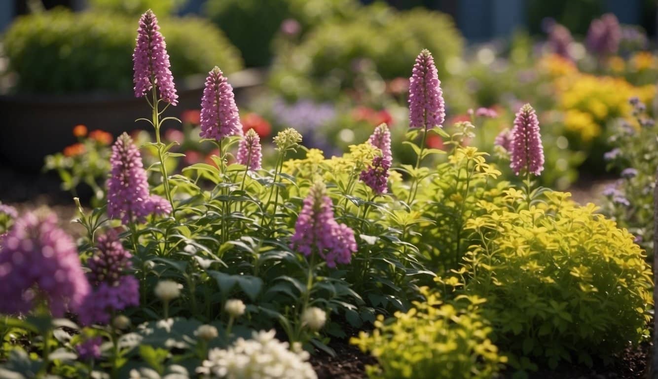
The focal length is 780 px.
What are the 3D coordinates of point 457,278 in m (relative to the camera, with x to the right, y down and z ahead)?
(0.61, 0.42, 3.72)

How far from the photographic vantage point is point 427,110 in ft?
10.9

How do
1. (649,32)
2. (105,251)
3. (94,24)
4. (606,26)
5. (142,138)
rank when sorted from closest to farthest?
(105,251) < (142,138) < (94,24) < (606,26) < (649,32)

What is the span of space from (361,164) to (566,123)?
16.5ft

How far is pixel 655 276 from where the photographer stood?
306cm

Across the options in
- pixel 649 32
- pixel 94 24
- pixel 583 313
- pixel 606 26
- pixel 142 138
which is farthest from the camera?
pixel 649 32

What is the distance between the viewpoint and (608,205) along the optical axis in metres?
4.82

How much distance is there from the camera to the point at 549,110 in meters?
8.84

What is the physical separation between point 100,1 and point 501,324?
334 inches

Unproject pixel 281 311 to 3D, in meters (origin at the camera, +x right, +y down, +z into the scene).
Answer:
(-0.19, 0.50, 3.19)

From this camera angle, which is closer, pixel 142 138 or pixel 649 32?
pixel 142 138

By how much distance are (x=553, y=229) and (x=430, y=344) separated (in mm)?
1108

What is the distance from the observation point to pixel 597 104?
796 centimetres

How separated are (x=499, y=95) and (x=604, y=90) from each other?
1.48 m

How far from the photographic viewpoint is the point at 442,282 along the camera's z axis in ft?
10.2

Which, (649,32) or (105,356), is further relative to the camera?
(649,32)

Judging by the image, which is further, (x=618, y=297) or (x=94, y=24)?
(x=94, y=24)

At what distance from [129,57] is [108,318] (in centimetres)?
583

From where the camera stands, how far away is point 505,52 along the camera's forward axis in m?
13.3

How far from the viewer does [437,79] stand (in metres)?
3.34

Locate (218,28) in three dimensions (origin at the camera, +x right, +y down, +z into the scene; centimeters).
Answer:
(-165, -241, 1173)

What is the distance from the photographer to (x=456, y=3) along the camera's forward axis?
16.8 meters

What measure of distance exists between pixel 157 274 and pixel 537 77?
7.77m
